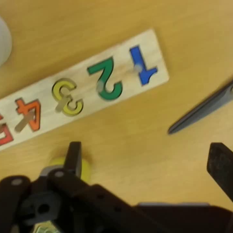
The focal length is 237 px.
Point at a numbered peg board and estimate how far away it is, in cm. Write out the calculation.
Position in the image: (83, 87)
Opposite edges: (59, 72), (79, 118)
Apparent span = √((79 − 59)² + (118 − 72)²) = 50 px
Real span ≈ 5.4 cm
Depth = focal length × real span ÷ apparent span = 237 × 5.4 ÷ 50 = 25.6 cm
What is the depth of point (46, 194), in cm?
11.1
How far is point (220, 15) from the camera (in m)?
0.226
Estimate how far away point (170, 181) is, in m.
0.308
